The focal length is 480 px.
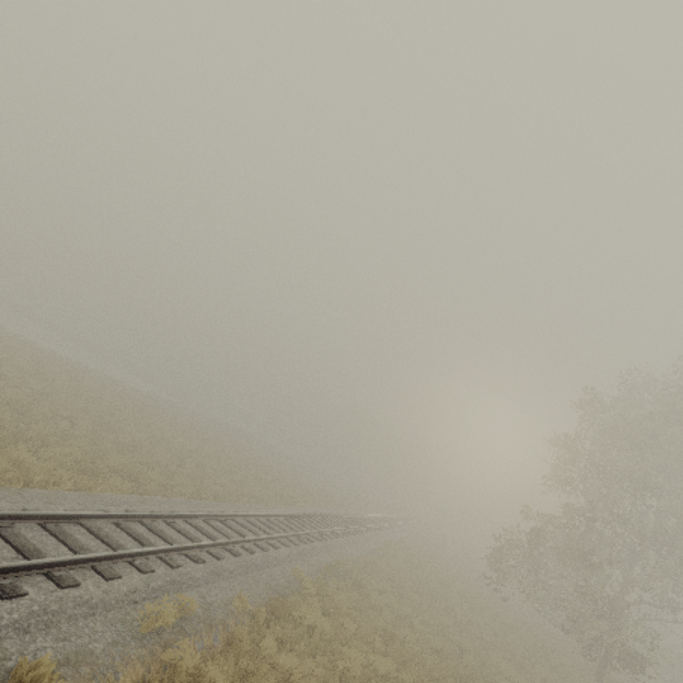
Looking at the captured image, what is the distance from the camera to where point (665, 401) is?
84.4 feet

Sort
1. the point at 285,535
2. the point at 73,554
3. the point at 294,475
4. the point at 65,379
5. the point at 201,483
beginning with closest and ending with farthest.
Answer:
the point at 73,554
the point at 285,535
the point at 201,483
the point at 65,379
the point at 294,475

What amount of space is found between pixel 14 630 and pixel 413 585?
67.0 ft

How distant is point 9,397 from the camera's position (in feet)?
61.6

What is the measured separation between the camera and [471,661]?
55.5ft

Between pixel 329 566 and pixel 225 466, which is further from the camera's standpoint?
pixel 225 466

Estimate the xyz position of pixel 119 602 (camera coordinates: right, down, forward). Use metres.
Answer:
(-3.90, 4.61, 8.45)

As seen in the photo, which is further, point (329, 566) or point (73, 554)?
point (329, 566)

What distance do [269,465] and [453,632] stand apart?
84.6ft

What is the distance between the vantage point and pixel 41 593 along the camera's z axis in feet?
24.1

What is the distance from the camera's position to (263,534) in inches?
696

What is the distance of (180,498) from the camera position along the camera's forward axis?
1726cm

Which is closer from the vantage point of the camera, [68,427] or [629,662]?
[68,427]

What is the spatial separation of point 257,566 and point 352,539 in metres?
13.8

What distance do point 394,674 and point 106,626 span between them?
793cm

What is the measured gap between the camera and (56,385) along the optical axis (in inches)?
1021

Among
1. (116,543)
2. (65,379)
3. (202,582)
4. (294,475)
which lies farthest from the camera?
(294,475)

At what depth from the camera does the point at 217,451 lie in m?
34.3

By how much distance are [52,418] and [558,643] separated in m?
31.3

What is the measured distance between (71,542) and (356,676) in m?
6.90
